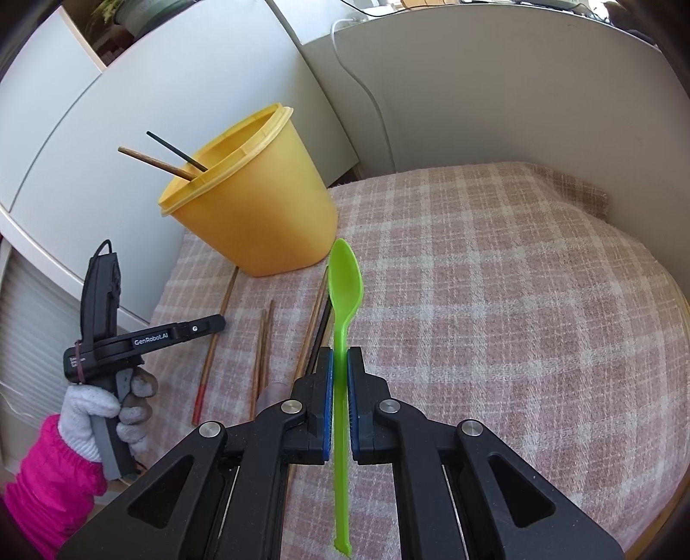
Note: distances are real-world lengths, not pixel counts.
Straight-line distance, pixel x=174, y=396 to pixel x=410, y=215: 0.338 m.
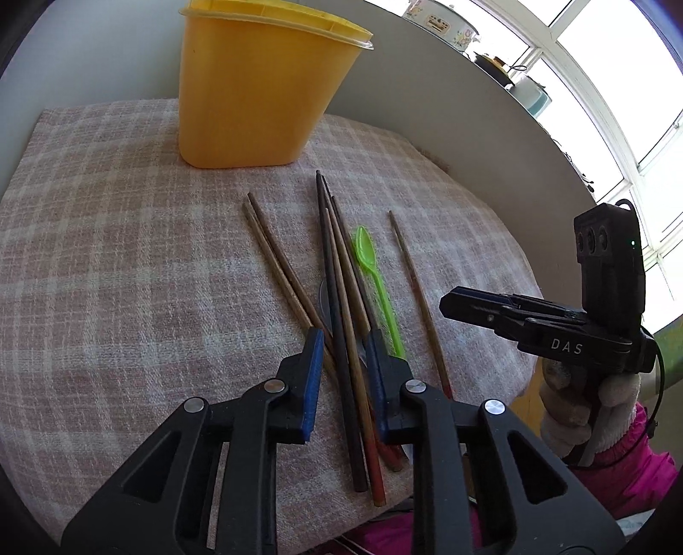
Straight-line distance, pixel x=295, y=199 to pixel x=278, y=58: 0.111 m.
